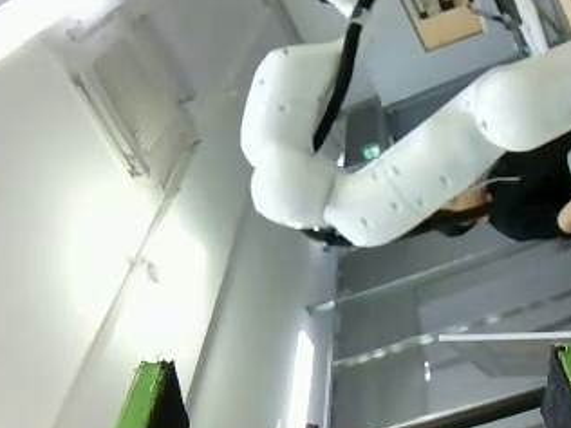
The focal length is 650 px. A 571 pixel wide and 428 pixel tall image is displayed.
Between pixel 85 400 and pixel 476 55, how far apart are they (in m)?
3.83

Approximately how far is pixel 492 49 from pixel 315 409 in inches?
116.59

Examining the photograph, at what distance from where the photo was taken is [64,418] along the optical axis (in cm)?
205.1

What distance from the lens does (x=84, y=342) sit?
227.5cm

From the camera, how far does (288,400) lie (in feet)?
11.29

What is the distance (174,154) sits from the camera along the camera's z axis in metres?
3.29

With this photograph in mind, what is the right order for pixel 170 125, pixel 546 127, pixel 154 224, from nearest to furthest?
1. pixel 546 127
2. pixel 154 224
3. pixel 170 125

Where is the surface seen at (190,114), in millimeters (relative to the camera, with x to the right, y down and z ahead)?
(-533, -553, 3636)

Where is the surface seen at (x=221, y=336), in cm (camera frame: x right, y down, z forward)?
(-31.1, 58.9, 312.2)

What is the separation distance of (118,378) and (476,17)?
2.31 m

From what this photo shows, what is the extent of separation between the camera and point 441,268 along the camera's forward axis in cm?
409.0

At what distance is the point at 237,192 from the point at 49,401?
1.96 metres

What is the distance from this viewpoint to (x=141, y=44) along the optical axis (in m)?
3.33

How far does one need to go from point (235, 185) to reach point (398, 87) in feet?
6.17

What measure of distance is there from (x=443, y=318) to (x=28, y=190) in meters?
2.47

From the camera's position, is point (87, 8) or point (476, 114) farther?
point (87, 8)

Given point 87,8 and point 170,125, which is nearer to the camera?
point 87,8

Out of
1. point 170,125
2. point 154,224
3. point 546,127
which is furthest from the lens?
point 170,125

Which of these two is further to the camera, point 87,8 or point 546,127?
point 87,8

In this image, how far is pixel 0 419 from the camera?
182.1 cm

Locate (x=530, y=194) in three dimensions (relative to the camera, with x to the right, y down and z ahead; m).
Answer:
(1.008, -0.080, 2.589)

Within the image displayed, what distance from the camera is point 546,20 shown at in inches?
86.98

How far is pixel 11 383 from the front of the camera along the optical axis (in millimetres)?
1914
